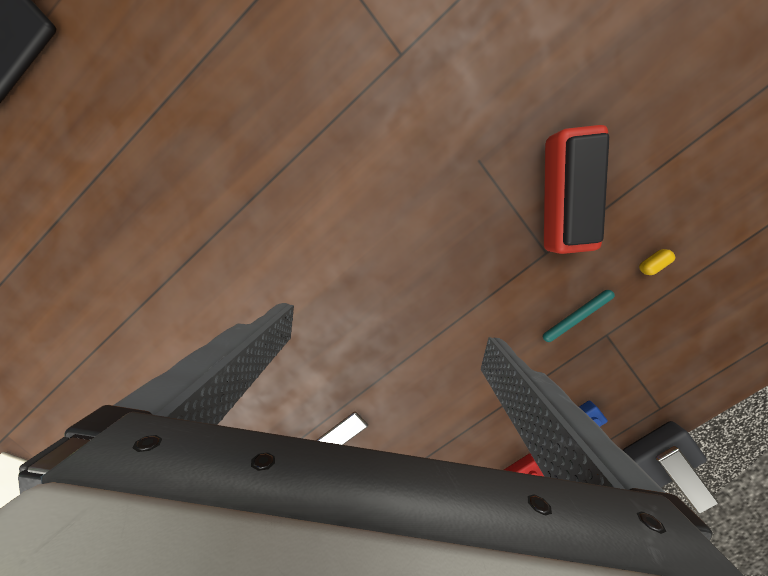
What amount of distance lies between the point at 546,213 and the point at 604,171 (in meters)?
0.07

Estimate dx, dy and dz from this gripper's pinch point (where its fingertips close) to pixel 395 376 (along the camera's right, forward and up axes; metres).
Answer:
(0.013, 0.216, -0.088)

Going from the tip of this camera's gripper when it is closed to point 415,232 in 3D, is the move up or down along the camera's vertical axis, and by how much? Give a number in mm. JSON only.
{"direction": "up", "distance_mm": 101}

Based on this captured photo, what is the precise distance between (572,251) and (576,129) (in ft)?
0.41

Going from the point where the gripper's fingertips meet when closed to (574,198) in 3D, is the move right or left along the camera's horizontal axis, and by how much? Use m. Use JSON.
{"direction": "right", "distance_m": 0.194}

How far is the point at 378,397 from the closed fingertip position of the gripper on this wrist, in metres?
0.25

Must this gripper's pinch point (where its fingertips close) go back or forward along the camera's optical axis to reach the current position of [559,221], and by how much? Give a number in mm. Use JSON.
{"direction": "forward", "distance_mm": 130}

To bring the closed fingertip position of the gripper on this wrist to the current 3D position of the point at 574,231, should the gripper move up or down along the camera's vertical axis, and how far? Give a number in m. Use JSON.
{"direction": "up", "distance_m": 0.093}

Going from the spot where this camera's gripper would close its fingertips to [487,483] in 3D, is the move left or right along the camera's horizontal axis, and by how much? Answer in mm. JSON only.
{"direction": "right", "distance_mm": 20}

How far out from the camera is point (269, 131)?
1.167 feet

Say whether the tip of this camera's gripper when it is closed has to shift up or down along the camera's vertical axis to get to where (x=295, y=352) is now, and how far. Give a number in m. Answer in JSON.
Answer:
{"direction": "down", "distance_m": 0.054}

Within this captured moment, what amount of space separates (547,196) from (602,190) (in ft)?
0.17

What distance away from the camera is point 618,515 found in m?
0.07

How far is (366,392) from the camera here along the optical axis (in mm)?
428

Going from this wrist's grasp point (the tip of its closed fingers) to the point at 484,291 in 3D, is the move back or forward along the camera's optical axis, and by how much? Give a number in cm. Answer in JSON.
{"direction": "forward", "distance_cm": 18.7}

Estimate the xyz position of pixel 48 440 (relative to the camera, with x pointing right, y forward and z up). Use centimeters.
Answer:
(-49.8, 45.8, -22.6)

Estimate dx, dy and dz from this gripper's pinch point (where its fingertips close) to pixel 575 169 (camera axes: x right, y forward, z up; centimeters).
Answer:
(19.1, 10.7, 15.3)

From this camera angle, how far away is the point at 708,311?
39.2 centimetres

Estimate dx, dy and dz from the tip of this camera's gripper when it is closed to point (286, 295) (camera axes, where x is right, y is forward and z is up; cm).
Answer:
(-12.9, 19.4, 2.3)

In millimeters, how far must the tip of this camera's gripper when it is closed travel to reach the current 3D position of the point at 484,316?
232
